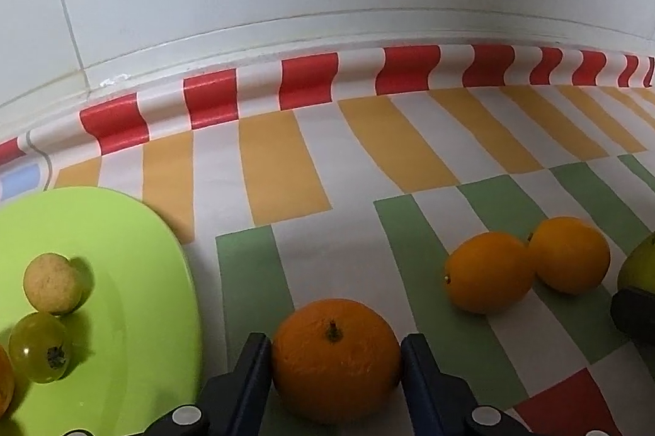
Q: The lime-green plate at (139, 271) is the destination. Which way should the large orange at (336, 359) be pushed: left or right?
A: left
Q: Is a gripper opening of 3 inches wide enough to fit around the large orange at (336, 359)? Return a boolean.
A: true
Q: The large orange at (336, 359) won't move. To reach it, does the lime-green plate at (139, 271) go up or down in the image?
A: down
